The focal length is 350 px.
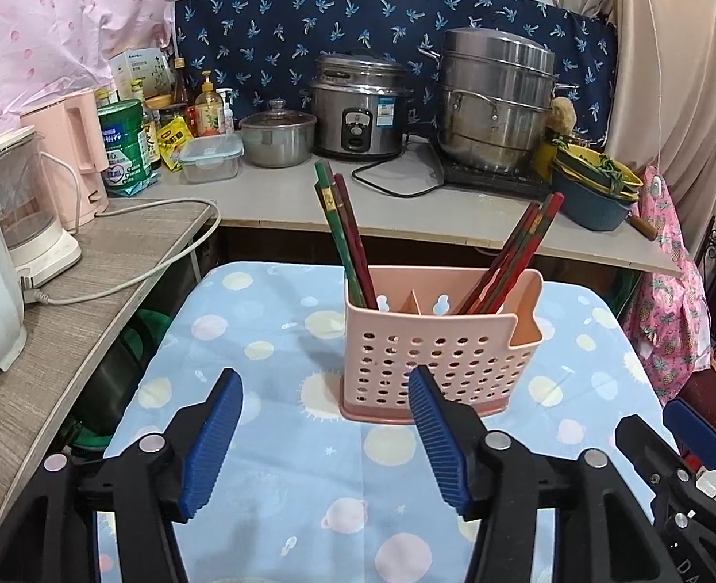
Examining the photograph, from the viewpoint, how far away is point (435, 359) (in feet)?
0.941

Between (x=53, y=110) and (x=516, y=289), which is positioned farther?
(x=53, y=110)

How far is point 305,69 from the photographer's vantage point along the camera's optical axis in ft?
3.061

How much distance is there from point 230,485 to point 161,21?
120.5cm

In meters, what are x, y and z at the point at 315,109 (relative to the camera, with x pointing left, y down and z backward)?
(0.100, -0.455, -0.797)

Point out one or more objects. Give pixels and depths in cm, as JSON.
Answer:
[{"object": "wooden side counter", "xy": [53, 321], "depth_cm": 31.7}, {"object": "pink kettle", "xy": [76, 148], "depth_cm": 42.6}, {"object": "blue planet-print cloth", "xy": [323, 528], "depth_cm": 25.3}, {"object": "blender", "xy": [30, 217], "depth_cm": 39.8}, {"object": "pink perforated utensil basket", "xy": [438, 361], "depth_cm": 28.9}, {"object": "rice cooker", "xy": [360, 108], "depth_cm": 74.2}]

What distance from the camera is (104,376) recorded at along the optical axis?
18.09 inches

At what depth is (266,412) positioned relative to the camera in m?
0.343

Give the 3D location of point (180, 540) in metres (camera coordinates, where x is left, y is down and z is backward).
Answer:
(0.147, 0.220, -0.222)

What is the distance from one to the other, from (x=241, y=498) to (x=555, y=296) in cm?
53.3

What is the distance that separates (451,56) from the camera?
63.9cm

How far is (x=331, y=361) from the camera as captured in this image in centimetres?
40.4

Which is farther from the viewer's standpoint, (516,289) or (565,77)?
(565,77)

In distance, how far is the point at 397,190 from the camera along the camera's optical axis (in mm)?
721

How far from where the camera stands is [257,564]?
219 mm

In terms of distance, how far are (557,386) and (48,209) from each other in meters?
0.812

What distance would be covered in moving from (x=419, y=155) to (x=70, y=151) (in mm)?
858

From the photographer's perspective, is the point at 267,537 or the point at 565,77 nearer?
the point at 267,537
